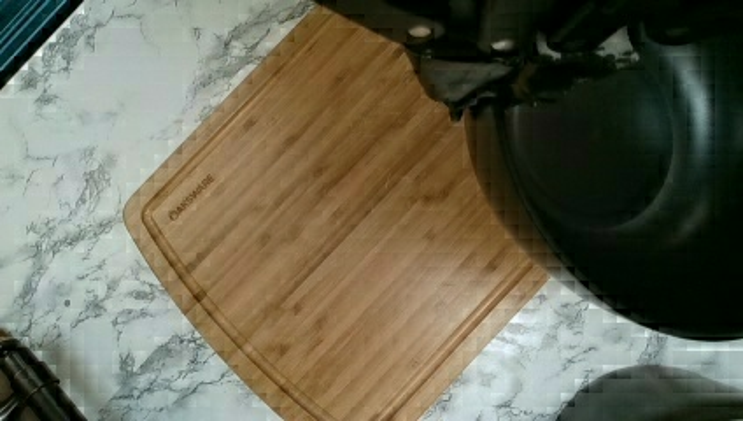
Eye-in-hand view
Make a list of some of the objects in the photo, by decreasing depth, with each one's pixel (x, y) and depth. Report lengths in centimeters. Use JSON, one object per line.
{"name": "black plastic object", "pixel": [25, 25], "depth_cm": 52.5}
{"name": "wooden cutting board", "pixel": [328, 228], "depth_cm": 44.1}
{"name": "black plastic object", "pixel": [34, 385], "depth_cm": 40.8}

